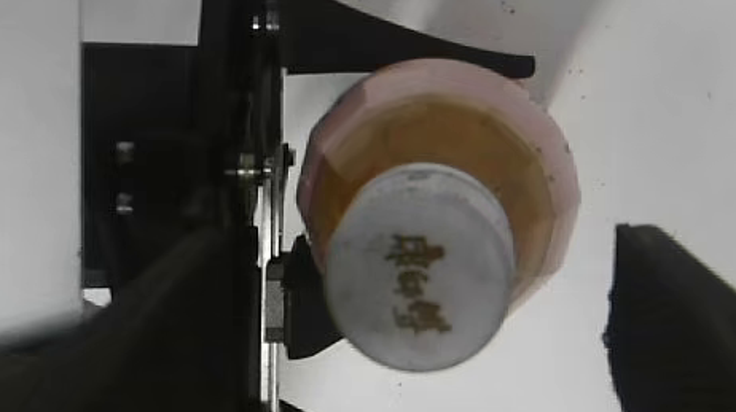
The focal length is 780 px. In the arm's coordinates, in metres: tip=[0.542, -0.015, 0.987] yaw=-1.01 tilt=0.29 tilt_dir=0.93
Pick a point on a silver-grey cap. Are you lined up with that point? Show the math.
Silver-grey cap: pixel (419, 287)
Where the gripper would land: (423, 287)
Gap right in the image ≈ 0.000 m
Gap up in the image ≈ 0.005 m
Image right, in the arm's axes = (cos(yaw), sin(yaw)) = (cos(-1.01), sin(-1.01)) = (0.532, -0.847)
Image up, in the arm's axes = (-sin(yaw), cos(yaw)) = (0.847, 0.532)
Move = gap right × image right + gap up × image up = 0.000 × (0.532, -0.847) + 0.005 × (0.847, 0.532) = (0.004, 0.003) m
Target = tip + move = (0.542, -0.015) + (0.004, 0.003) = (0.546, -0.012) m
Length of the move = √(0.004² + 0.003²) = 0.005 m
Lined up (within 0.02 m)? 0.005 < 0.02, so yes
